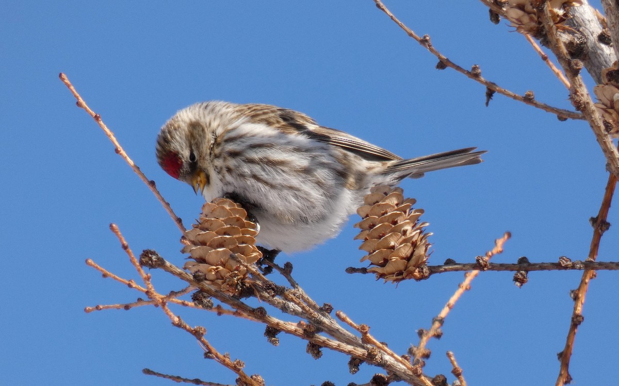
Operator: Answer this for the image: the common redpoll closer to the camera than the pine cone located at x=222, y=244? Reply YES or NO.
Robot: NO
Operator: how far away is the thin twig located at x=123, y=153 from the camera in this shot
Reply in plain English.
Robot: Around 11.1 inches.
Operator: Range to the spot at x=173, y=129? Reply in plain English.
Robot: The depth is 15.7 inches.
Operator: Range to the spot at x=217, y=275? Reply in plain English.
Robot: Close to 10.7 inches.
Operator: What distance separates the spot at x=618, y=113 from the camera? Reply in plain English.
Robot: 10.0 inches or so.
Operator: camera to the spot at x=319, y=164 distance pls
Reply in plain English.
Robot: Maybe 14.6 inches.
